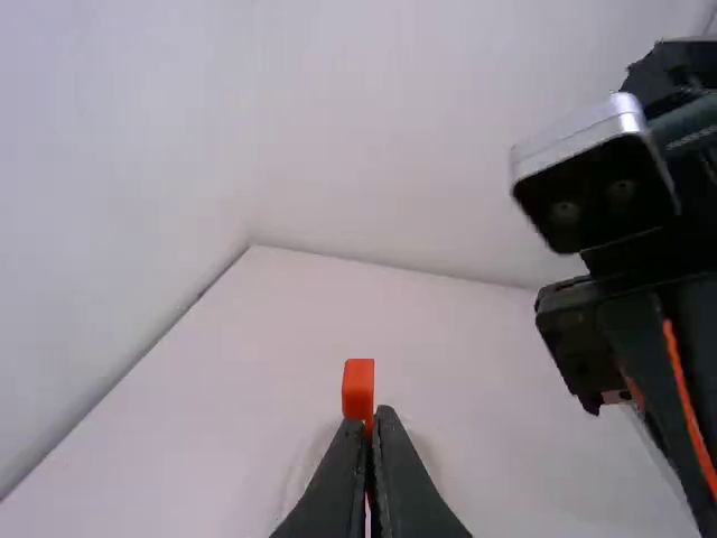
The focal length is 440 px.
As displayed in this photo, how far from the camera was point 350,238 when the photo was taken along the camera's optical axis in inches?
37.74

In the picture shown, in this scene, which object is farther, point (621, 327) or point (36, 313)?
point (36, 313)

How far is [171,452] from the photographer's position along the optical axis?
453 millimetres

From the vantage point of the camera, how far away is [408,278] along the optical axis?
3.070 feet

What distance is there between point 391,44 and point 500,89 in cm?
21.6

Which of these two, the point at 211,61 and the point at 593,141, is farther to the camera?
the point at 211,61

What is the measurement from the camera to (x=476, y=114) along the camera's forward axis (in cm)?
82.6

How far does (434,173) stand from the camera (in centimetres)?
88.0

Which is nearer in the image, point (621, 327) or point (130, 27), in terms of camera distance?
point (621, 327)

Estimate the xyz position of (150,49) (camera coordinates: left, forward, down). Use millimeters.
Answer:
(257, 512, -264)

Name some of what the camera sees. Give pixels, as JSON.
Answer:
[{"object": "red plastic cable tie", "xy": [356, 388]}]

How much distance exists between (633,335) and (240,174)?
2.725ft

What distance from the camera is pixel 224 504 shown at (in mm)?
406

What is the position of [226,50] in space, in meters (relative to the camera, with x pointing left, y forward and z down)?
(0.233, 0.716, -0.367)

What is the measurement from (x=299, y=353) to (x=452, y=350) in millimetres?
244

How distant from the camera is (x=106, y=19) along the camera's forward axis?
435 mm

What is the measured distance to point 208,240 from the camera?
2.509 ft

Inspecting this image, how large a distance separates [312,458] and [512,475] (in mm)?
227
